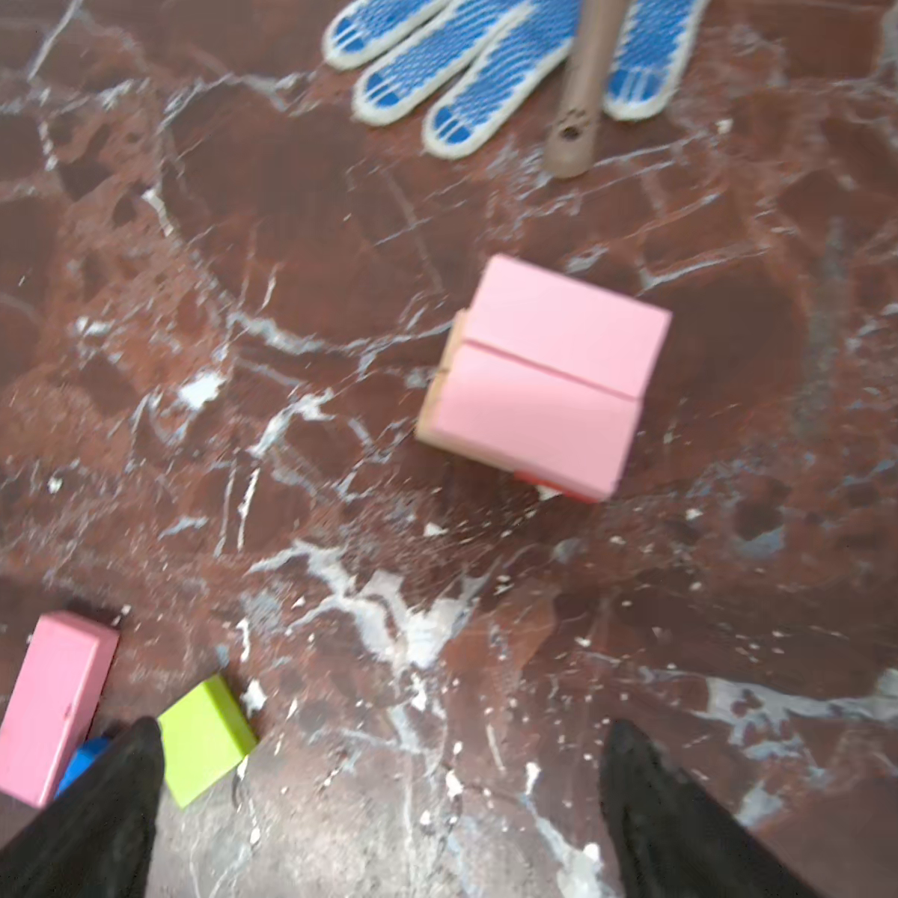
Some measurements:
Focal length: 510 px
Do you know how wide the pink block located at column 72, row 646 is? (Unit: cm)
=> I'd put it at 3.3 cm.
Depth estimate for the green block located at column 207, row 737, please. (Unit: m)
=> It's about 0.188 m away.
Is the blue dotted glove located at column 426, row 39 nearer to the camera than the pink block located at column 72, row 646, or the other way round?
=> The pink block is nearer.
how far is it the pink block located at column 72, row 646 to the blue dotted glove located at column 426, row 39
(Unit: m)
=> Straight line: 0.296 m.
